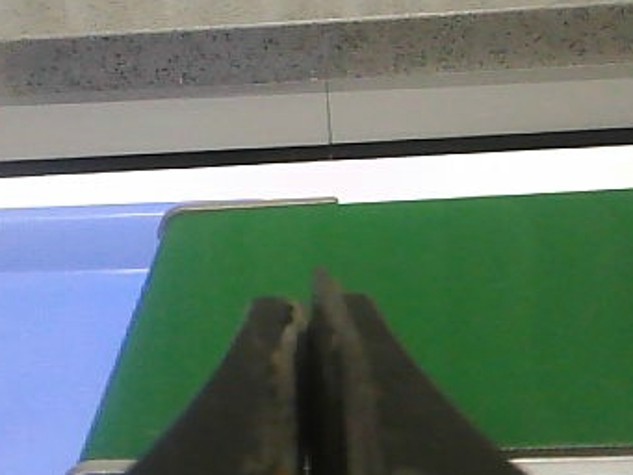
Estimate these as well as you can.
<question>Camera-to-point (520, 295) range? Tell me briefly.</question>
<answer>Roughly 13.2 in.</answer>
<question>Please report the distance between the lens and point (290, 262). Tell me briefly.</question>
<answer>About 14.5 in from the camera.</answer>
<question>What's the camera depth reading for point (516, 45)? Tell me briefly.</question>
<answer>Maybe 21.7 in.</answer>
